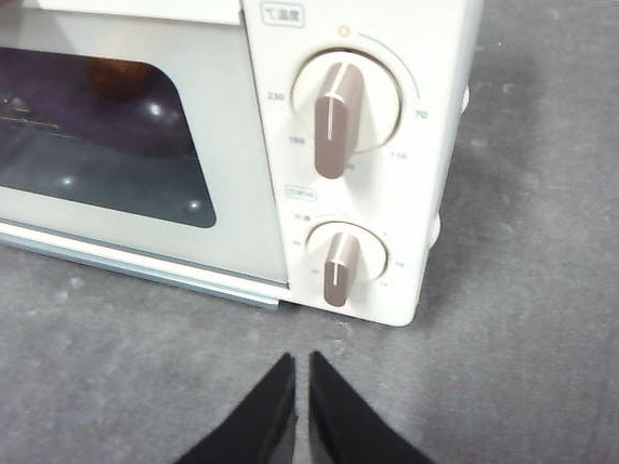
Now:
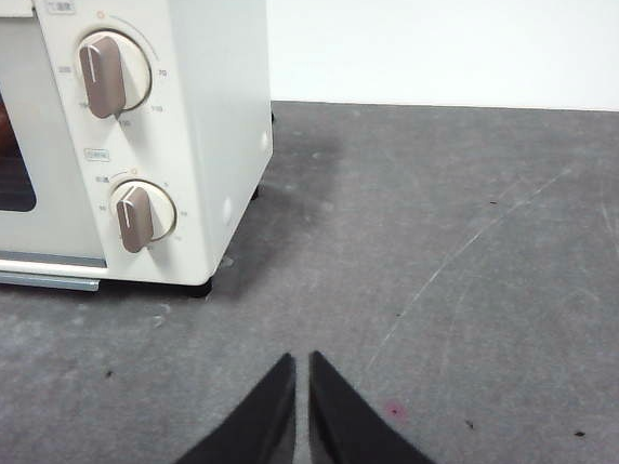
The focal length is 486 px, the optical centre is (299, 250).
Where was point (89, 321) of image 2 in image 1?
[264, 338]
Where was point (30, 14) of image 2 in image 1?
[236, 22]
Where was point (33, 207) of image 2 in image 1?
[213, 224]
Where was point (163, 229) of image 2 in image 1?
[369, 275]
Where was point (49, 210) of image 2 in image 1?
[230, 228]
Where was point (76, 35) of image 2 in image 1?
[300, 54]
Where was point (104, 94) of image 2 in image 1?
[339, 155]
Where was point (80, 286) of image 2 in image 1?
[257, 303]
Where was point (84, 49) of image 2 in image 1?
[325, 98]
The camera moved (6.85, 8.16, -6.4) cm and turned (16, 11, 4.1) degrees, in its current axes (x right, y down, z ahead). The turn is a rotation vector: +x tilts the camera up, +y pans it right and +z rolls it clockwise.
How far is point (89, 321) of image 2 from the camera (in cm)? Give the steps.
Match in image 1: (264, 338)
Lens distortion: small
Corrected for the turn = (264, 338) rotated by (-16, -11, -4.1) degrees = (171, 502)
Shift in y = 502 − 321 = 181 px
Pixels from centre = 502 − 250 = 252 px
Depth = (focal length × move down − pixels from centre × move ahead) ÷ shift = (486 × 8.16 − 252 × (-6.4)) ÷ 181 = (3965.76 − (-1612.8)) ÷ 181 = 5578.56 ÷ 181 = 30.8 cm
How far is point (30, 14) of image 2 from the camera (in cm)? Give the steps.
Match in image 1: (236, 22)
Lens distortion: small
Corrected for the turn = (236, 22) rotated by (-16, -11, -4.1) degrees = (136, 174)
Shift in y = 174 − 14 = 160 px
Pixels from centre = 174 − 250 = -76 px
Depth = (focal length × move down − pixels from centre × move ahead) ÷ shift = (486 × 8.16 − (-76) × (-6.4)) ÷ 160 = (3965.76 − 486.4) ÷ 160 = 3479.36 ÷ 160 = 21.7 cm
